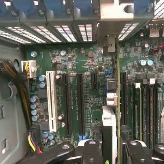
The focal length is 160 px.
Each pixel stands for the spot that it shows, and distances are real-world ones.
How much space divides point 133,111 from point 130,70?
0.060 meters

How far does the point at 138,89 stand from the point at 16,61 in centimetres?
16.9

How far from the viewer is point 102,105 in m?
0.236

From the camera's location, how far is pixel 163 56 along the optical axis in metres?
0.220

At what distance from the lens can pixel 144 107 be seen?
229 mm

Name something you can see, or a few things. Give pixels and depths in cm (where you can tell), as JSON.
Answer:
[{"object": "gpu", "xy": [109, 120]}, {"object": "motherboard", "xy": [74, 85], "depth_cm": 23.7}]

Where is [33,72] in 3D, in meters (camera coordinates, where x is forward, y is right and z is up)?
(0.226, -0.065, 0.013)

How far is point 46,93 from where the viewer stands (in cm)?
23.6

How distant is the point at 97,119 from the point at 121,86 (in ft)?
0.201

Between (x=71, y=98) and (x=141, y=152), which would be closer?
(x=141, y=152)

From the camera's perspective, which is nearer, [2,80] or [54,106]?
[2,80]

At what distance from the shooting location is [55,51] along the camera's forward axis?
0.771 ft

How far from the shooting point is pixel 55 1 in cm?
11.1

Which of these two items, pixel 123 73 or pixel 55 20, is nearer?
pixel 55 20

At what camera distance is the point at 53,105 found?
0.230m

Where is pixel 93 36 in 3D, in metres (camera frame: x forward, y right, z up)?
(0.188, 0.013, 0.054)

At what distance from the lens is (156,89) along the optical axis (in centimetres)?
22.1

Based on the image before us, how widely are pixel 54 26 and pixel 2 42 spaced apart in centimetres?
8.5
